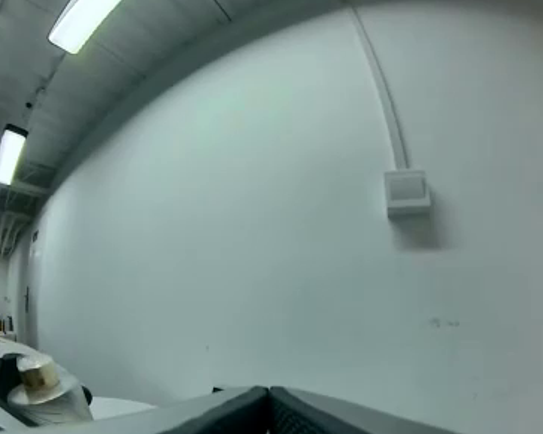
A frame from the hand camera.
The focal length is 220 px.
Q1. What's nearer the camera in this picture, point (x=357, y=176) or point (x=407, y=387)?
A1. Point (x=407, y=387).

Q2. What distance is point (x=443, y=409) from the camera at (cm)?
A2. Roughly 27.2 cm.

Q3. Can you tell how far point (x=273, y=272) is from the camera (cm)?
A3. Roughly 53.8 cm.

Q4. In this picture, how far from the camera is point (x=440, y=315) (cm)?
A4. Roughly 35.2 cm.

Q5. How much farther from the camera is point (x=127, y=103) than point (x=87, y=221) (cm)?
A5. Roughly 24.7 cm.

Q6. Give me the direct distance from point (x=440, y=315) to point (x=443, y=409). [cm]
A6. Roughly 19.8 cm.

